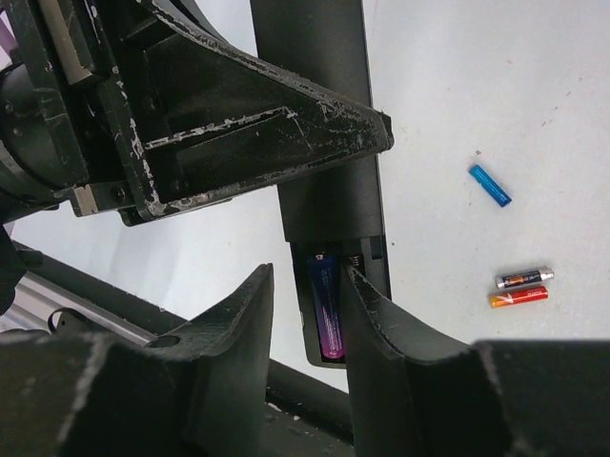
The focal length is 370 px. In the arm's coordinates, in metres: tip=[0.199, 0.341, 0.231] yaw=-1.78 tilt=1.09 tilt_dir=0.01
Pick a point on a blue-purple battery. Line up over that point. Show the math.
Blue-purple battery: pixel (326, 309)
Where the gripper would land: (306, 273)
Error right in the image ≈ 0.009 m
Error up in the image ≈ -0.013 m
Image right, in the arm's axes = (cos(yaw), sin(yaw)) = (cos(-1.78), sin(-1.78)) = (-0.208, -0.978)
Image up, in the arm's axes = (-sin(yaw), cos(yaw)) = (0.978, -0.208)
Move = error right * image right + error up * image up = 0.009 * (-0.208, -0.978) + (-0.013) * (0.978, -0.208) = (-0.015, -0.006) m
Target = tip + move = (0.199, 0.341) + (-0.015, -0.006) = (0.184, 0.335) m
Distance to move = sqrt((-0.015)^2 + (-0.006)^2) = 0.016 m
Lined up before moving (within 0.02 m)? 0.016 < 0.02, so yes
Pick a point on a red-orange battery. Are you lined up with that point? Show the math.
Red-orange battery: pixel (518, 299)
Where the gripper would land: (306, 273)
Error right in the image ≈ 0.099 m
Error up in the image ≈ -0.014 m
Image right, in the arm's axes = (cos(yaw), sin(yaw)) = (cos(-1.78), sin(-1.78)) = (-0.208, -0.978)
Image up, in the arm's axes = (-sin(yaw), cos(yaw)) = (0.978, -0.208)
Move = error right * image right + error up * image up = 0.099 * (-0.208, -0.978) + (-0.014) * (0.978, -0.208) = (-0.034, -0.094) m
Target = tip + move = (0.199, 0.341) + (-0.034, -0.094) = (0.165, 0.247) m
Distance to move = sqrt((-0.034)^2 + (-0.094)^2) = 0.100 m
Lined up (within 0.02 m)? 0.100 >= 0.02, so no
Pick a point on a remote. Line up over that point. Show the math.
Remote: pixel (332, 205)
Where the gripper would land: (306, 273)
Error right in the image ≈ 0.016 m
Error up in the image ≈ 0.024 m
Image right, in the arm's axes = (cos(yaw), sin(yaw)) = (cos(-1.78), sin(-1.78)) = (-0.208, -0.978)
Image up, in the arm's axes = (-sin(yaw), cos(yaw)) = (0.978, -0.208)
Move = error right * image right + error up * image up = 0.016 * (-0.208, -0.978) + 0.024 * (0.978, -0.208) = (0.020, -0.021) m
Target = tip + move = (0.199, 0.341) + (0.020, -0.021) = (0.219, 0.320) m
Distance to move = sqrt(0.020^2 + (-0.021)^2) = 0.029 m
Lined up before moving (within 0.02 m)? 0.029 >= 0.02, so no
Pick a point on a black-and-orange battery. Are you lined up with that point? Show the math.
Black-and-orange battery: pixel (523, 277)
Where the gripper would land: (306, 273)
Error right in the image ≈ 0.104 m
Error up in the image ≈ 0.004 m
Image right, in the arm's axes = (cos(yaw), sin(yaw)) = (cos(-1.78), sin(-1.78)) = (-0.208, -0.978)
Image up, in the arm's axes = (-sin(yaw), cos(yaw)) = (0.978, -0.208)
Move = error right * image right + error up * image up = 0.104 * (-0.208, -0.978) + 0.004 * (0.978, -0.208) = (-0.018, -0.103) m
Target = tip + move = (0.199, 0.341) + (-0.018, -0.103) = (0.181, 0.238) m
Distance to move = sqrt((-0.018)^2 + (-0.103)^2) = 0.105 m
Lined up (within 0.02 m)? 0.105 >= 0.02, so no
